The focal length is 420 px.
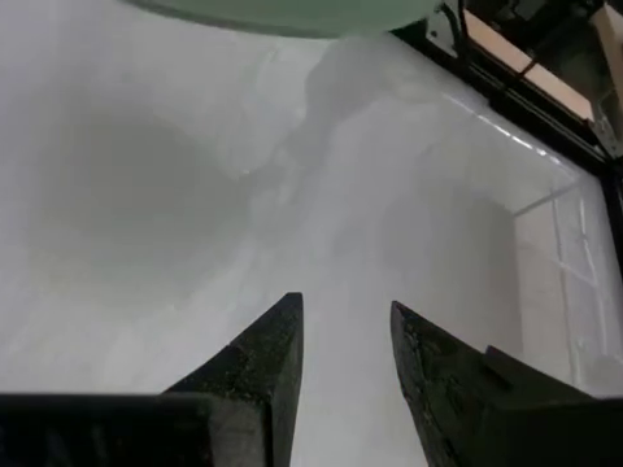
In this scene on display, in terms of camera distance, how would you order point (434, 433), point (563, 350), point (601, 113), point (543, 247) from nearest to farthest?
point (434, 433)
point (563, 350)
point (543, 247)
point (601, 113)

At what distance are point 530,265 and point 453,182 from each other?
11.1 cm

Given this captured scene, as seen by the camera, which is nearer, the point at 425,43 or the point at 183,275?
the point at 183,275

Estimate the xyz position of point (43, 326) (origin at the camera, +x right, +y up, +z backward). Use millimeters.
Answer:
(-134, -46, -204)

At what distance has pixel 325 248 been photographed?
309 mm

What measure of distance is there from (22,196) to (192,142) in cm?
11.1

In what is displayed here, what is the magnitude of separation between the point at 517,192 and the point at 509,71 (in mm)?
187

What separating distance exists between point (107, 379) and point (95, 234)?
8.1 centimetres

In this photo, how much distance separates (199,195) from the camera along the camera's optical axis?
0.912 ft

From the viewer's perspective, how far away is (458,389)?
6.9 centimetres

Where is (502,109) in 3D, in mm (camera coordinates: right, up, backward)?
(236, 153, -527)

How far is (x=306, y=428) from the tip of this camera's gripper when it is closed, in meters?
0.166

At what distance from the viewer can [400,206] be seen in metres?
0.366

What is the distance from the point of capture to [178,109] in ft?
0.983

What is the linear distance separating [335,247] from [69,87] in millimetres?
208

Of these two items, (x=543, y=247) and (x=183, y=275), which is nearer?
(x=183, y=275)

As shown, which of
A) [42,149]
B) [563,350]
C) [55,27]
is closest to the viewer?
[42,149]

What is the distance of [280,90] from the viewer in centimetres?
35.9

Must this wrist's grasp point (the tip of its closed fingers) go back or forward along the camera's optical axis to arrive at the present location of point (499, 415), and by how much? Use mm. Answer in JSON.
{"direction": "back", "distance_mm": 52}

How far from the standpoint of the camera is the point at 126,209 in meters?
0.250

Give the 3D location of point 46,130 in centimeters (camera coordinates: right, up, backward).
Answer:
(-16.0, 6.2, -24.8)

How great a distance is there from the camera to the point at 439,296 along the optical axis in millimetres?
342

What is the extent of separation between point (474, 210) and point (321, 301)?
0.209 metres

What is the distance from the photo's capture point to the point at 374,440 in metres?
0.262

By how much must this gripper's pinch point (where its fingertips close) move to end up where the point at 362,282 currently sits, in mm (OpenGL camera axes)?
(30, -16, -202)

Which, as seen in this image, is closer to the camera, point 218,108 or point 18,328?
point 18,328

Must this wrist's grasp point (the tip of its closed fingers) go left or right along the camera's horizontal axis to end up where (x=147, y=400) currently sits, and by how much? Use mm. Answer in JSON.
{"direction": "left", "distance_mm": 21}
